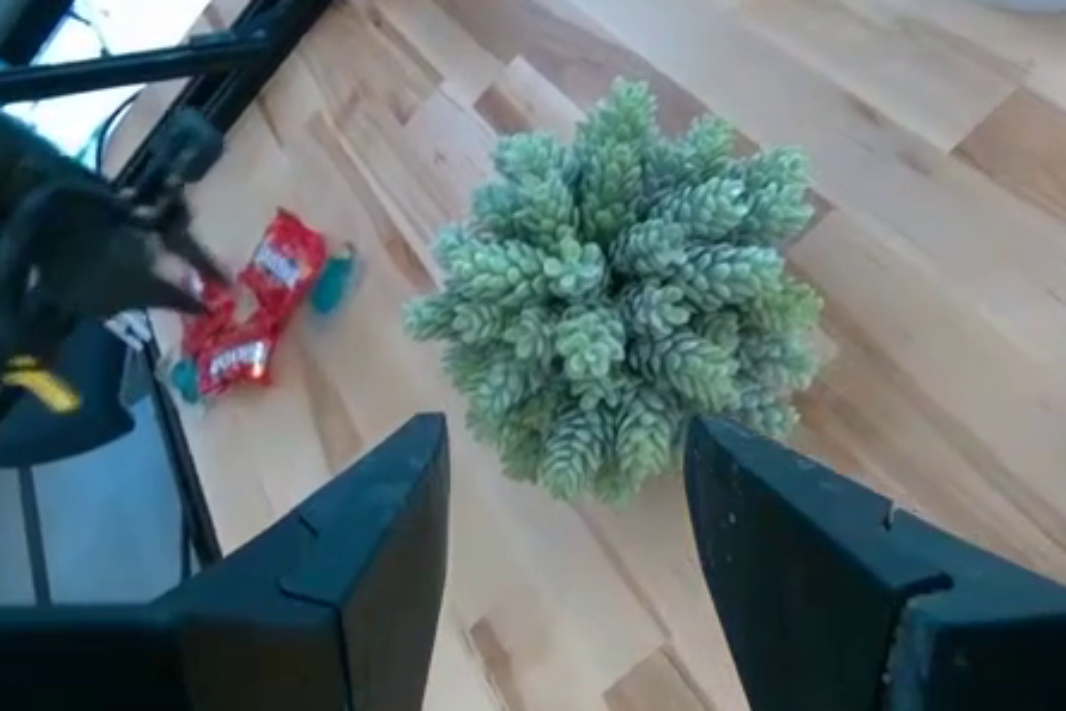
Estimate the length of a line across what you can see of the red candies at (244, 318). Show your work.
Real size ≈ 14.5 cm
Edge pixels: (206, 395), (296, 215)
Size in the image = sqrt((296 - 206)^2 + (395 - 215)^2) = 201 px
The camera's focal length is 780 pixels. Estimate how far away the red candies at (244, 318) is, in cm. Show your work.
Depth = focal length * real size / size in the image = 780 * 14.5 / 201 = 56.3 cm
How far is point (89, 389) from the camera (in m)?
1.26
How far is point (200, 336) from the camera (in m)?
0.58
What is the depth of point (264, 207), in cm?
60.2
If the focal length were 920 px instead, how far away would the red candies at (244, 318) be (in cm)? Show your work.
Depth = focal length * real size / size in the image = 920 * 14.5 / 201 = 66.4 cm
